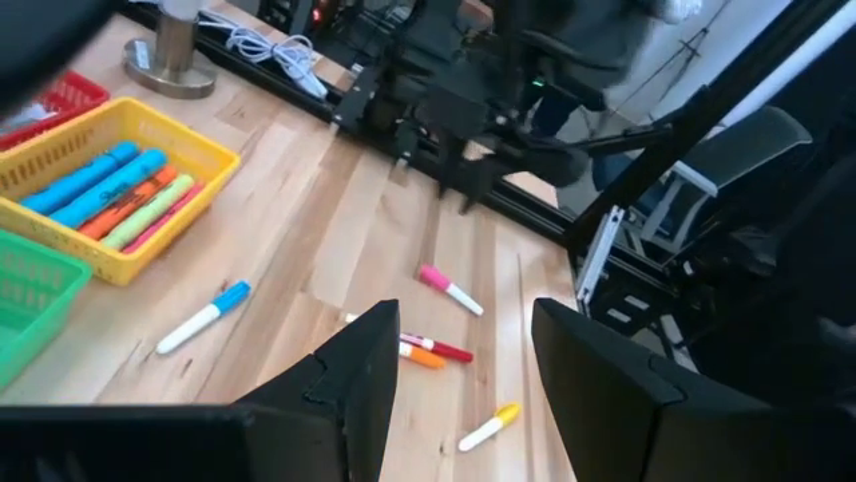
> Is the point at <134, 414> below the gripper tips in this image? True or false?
True.
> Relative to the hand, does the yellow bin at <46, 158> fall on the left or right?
Easy: left.
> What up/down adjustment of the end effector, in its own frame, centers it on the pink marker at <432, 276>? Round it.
Move the gripper 6 inches down.
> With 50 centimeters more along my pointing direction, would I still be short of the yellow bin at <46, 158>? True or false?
False.
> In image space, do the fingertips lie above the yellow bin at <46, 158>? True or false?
False.
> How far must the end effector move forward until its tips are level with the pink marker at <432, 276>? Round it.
The pink marker at <432, 276>: 14 inches.
